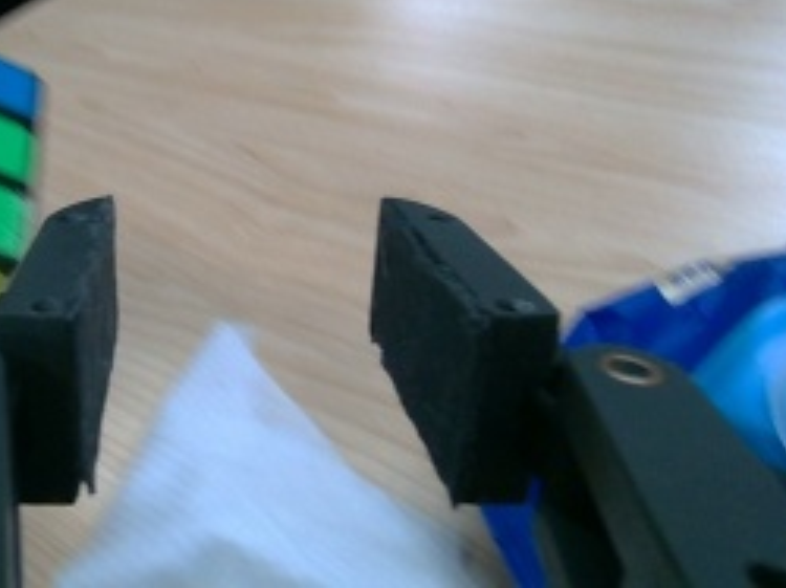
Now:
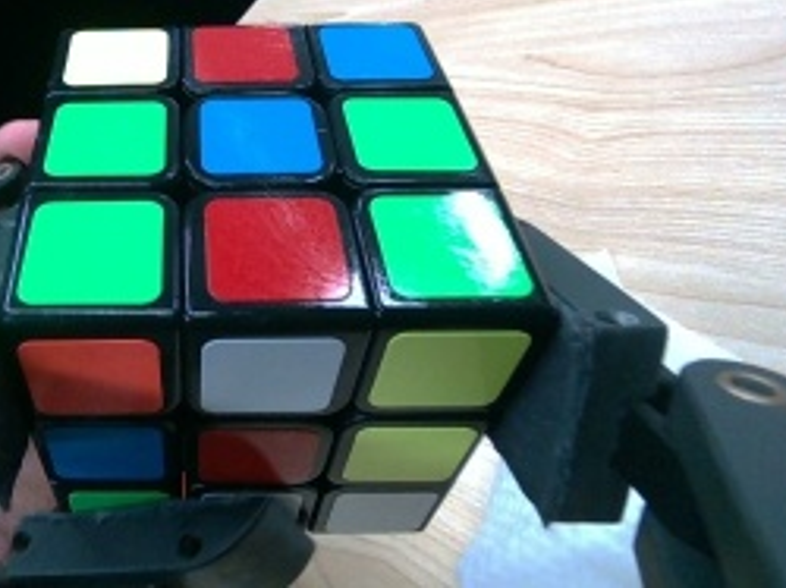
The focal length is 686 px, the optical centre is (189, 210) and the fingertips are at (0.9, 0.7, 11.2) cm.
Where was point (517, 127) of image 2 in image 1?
[213, 200]
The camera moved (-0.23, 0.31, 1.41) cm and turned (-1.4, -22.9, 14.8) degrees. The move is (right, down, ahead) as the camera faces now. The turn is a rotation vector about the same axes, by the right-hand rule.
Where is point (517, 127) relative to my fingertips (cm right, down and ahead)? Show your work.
In image 1: (213, 200)
Lens distortion: small, but the parallax is too slight for a reliable depth
Depth by eye ≈ 28.1 cm
Right of the camera = (x - centre x) · depth / focal length = (517 - 189) · 28.1 / 686 = 13.4 cm
Down from the camera = (y - centre y) · depth / focal length = (127 - 210) · 28.1 / 686 = -3.4 cm
Offset = (right, down, depth) - fingertips = (13.4, -3.4, 28.1) - (0.9, 0.7, 11.2) = (12.5, -4.1, 16.9) cm
Is that point where the fingertips would close? no
